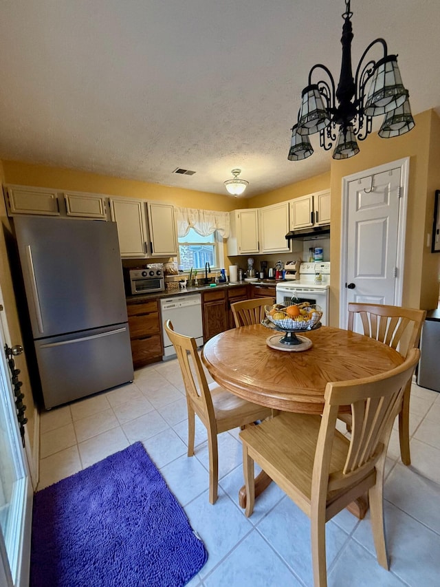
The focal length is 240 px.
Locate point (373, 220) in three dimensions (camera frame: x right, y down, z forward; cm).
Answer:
(165, -78, 254)

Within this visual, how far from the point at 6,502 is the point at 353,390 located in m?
1.69

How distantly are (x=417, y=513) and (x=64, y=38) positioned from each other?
3086 mm

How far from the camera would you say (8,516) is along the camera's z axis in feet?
3.68

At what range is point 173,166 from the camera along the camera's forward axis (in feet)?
9.59

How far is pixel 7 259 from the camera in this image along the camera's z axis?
79.7 inches

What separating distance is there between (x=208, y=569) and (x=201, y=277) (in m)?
3.54

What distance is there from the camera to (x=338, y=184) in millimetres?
2744

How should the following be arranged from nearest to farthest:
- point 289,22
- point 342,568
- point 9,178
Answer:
point 342,568 → point 289,22 → point 9,178

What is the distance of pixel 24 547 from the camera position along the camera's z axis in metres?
1.04

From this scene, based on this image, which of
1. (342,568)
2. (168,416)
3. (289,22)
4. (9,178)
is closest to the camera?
(342,568)

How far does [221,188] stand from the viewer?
392 centimetres

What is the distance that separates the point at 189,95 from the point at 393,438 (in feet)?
9.52

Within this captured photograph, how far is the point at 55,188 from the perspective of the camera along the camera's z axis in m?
2.82

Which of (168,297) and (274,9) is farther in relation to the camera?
(168,297)

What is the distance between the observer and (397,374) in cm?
72

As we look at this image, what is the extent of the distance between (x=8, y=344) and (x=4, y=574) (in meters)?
1.09

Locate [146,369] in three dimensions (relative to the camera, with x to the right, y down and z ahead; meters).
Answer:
(-0.96, 0.98, 3.05)

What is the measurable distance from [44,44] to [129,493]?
2.57m

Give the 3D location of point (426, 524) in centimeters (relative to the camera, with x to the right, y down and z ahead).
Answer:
(101, 113, 116)

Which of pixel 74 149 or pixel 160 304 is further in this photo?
pixel 160 304

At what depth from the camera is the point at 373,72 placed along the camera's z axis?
1007 millimetres

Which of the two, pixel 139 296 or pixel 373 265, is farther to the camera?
pixel 139 296
